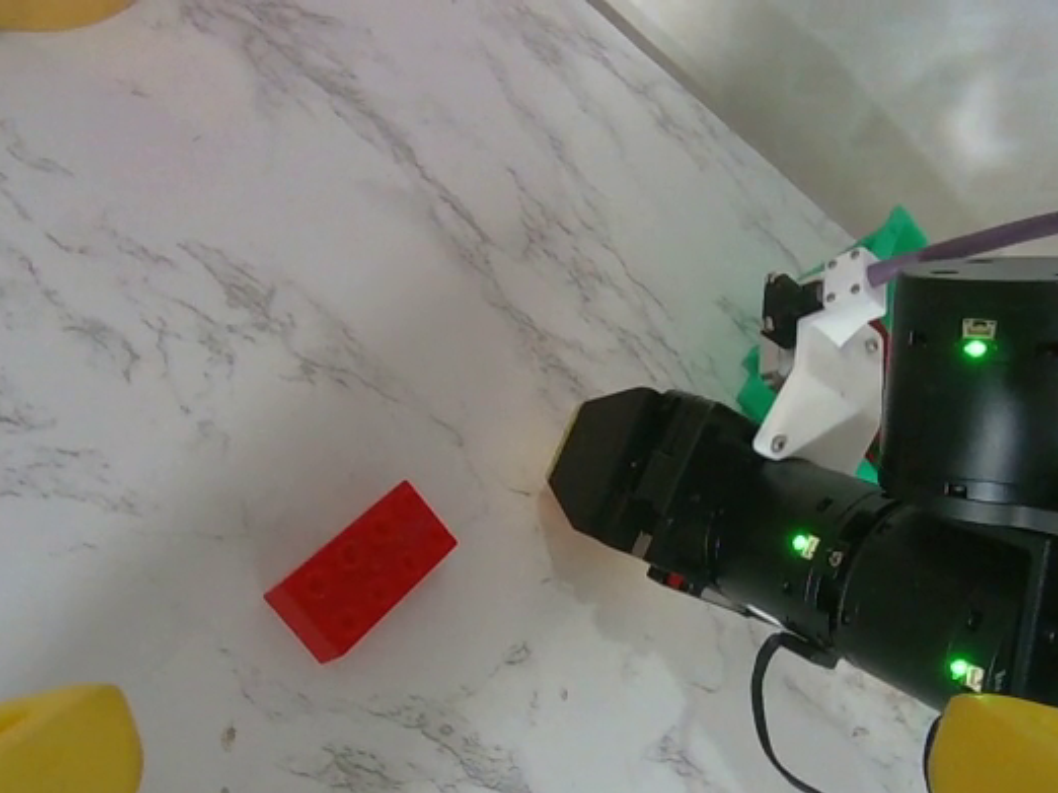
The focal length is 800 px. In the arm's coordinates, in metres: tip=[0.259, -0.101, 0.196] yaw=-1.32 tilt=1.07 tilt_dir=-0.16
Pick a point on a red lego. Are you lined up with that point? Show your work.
Red lego: at (359, 577)
Going straight down, the gripper lands at: (163, 785)
Error right in the picture: about 0.046 m
Error up in the picture: about 0.069 m
Picture right, in the arm's axes = (cos(yaw), sin(yaw)) = (cos(-1.32), sin(-1.32)) = (0.248, -0.969)
Picture up, in the arm's axes = (-sin(yaw), cos(yaw)) = (0.969, 0.248)
Move = error right * picture right + error up * picture up = 0.046 * (0.248, -0.969) + 0.069 * (0.969, 0.248) = (0.078, -0.027) m
New position = tip + move = (0.259, -0.101) + (0.078, -0.027) = (0.337, -0.128) m
Length of the move = sqrt(0.078^2 + (-0.027)^2) = 0.083 m
Lined up (within 0.02 m)? 0.083 >= 0.02, so no
